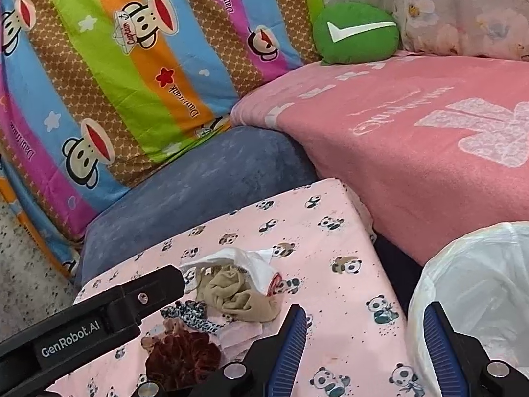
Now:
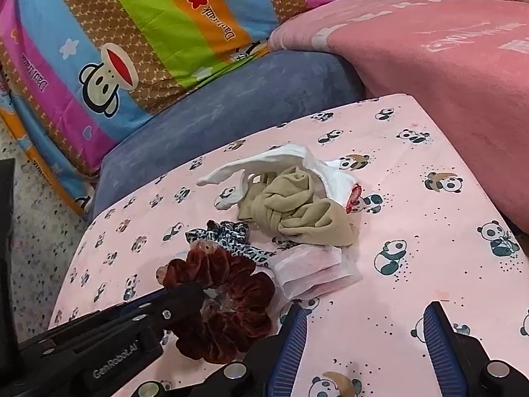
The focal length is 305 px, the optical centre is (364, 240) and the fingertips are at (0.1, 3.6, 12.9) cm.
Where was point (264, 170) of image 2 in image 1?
[211, 265]
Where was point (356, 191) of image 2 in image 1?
[277, 278]
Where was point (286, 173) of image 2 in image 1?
[223, 270]
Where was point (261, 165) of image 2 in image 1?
[207, 264]
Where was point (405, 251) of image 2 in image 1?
[311, 323]
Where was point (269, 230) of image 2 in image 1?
[218, 309]
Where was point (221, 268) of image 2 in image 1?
[183, 337]
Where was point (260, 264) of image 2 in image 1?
[213, 333]
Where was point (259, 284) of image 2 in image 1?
[209, 349]
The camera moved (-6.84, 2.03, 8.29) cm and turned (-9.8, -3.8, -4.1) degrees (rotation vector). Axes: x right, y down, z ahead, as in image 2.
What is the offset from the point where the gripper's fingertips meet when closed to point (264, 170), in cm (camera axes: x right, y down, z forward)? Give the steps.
Match in image 1: (211, 265)
Lens distortion: too large to triangulate
Depth by eye ≈ 22.1 cm
Right of the camera ≈ -7.6 cm
Down from the camera ≈ -5.4 cm
From the fingertips = (right, down, depth) - fingertips = (-7.6, -5.4, 22.1) - (0.1, 3.6, 12.9) = (-7.7, -9.0, 9.2) cm
Between the fingers? no
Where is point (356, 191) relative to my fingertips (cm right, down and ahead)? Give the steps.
Match in image 1: (277, 278)
Lens distortion: too large to triangulate
Depth by eye ≈ 25.2 cm
Right of the camera = (x - centre x) · depth / focal length = (356 - 364) · 25.2 / 305 = -0.7 cm
Down from the camera = (y - centre y) · depth / focal length = (191 - 240) · 25.2 / 305 = -4.0 cm
From the fingertips = (right, down, depth) - fingertips = (-0.7, -4.0, 25.2) - (0.1, 3.6, 12.9) = (-0.8, -7.6, 12.3) cm
Between the fingers? no
